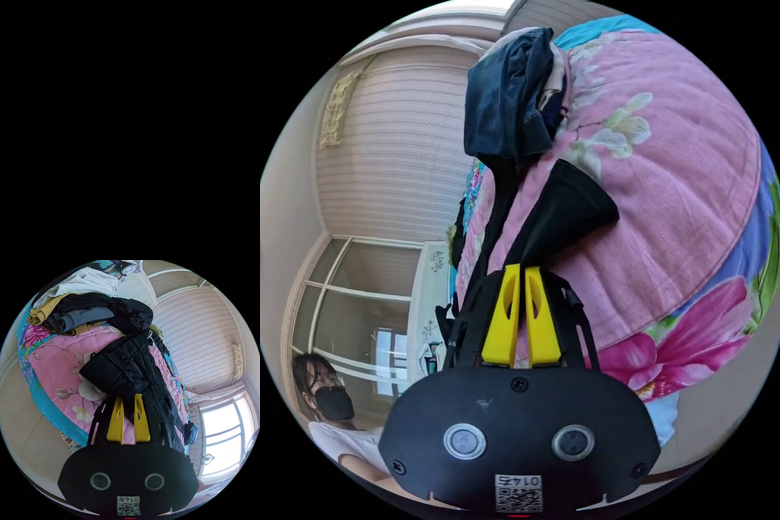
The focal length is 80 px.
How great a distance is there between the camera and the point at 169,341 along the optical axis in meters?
1.647

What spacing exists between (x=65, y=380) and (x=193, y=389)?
313.9 centimetres

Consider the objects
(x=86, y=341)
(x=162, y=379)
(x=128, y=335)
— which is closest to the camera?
(x=86, y=341)

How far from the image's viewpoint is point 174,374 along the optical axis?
3.992 ft

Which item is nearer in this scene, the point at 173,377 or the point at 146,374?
the point at 146,374

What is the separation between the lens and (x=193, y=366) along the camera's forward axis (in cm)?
175.1

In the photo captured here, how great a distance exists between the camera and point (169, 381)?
683 millimetres

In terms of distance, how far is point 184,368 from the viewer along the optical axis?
194.6cm

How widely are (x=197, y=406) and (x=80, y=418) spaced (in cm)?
314.4

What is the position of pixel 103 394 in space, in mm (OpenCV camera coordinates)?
(-69, 6, 183)

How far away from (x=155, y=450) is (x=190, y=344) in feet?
8.060

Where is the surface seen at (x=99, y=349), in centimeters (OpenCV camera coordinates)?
(-9.4, -12.5, 19.2)

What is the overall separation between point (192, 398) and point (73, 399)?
305.4cm

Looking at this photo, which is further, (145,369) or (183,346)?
(183,346)

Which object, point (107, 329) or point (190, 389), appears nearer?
point (107, 329)

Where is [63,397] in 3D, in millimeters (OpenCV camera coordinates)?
(-146, 12, 126)

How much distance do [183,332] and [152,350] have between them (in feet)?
6.037

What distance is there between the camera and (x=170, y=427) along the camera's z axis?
37.6 cm

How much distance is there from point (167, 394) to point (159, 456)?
37.3cm

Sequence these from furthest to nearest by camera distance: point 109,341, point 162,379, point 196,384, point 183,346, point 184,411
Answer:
point 196,384
point 183,346
point 184,411
point 162,379
point 109,341

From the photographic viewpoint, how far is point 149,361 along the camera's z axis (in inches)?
14.90

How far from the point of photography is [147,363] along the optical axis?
34.6 cm

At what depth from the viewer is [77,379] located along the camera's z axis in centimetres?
14.5
